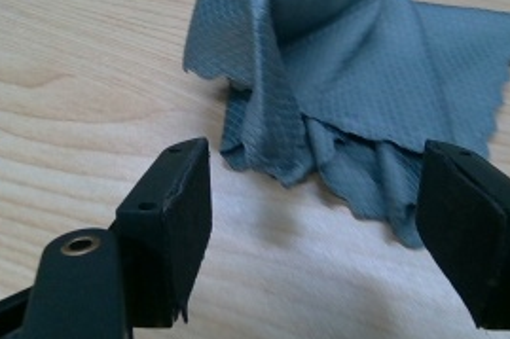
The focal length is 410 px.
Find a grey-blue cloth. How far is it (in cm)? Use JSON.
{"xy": [364, 69], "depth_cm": 15.4}
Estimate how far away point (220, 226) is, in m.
0.139
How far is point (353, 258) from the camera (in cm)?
13.1
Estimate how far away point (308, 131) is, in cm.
14.4
